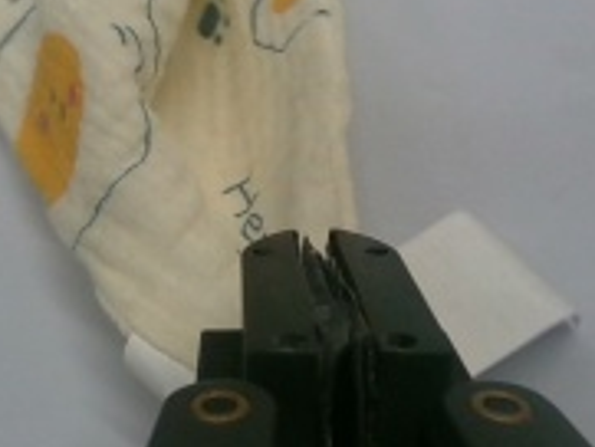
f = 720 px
Q: In terms of distance from the camera, does the spot at pixel (37, 129) exceed the spot at pixel (21, 389)?
A: yes
Q: Estimate, in the real 3D scene, the distance from the white label @ (488, 287) to the spot at pixel (435, 159). I need it in cm.
A: about 4.7 cm
Q: what is distance of the spot at pixel (90, 435) to the camera
I need it in cm.
A: about 14.1 cm
Q: From this vantage point, how far off is the spot at pixel (346, 369)? I need it in cm.
A: about 8.5 cm
Q: Which is the closer of the two, the white label @ (488, 287) or the spot at pixel (435, 159)?
A: the white label @ (488, 287)
Q: What's the straight distance from the spot at pixel (90, 435) over to the spot at pixel (241, 103)? I need it in cm.
A: about 8.5 cm
Q: What is the depth separation between the spot at pixel (34, 366) and the spot at pixel (241, 103), the farther of the two? I need it in cm.
A: about 2.7 cm
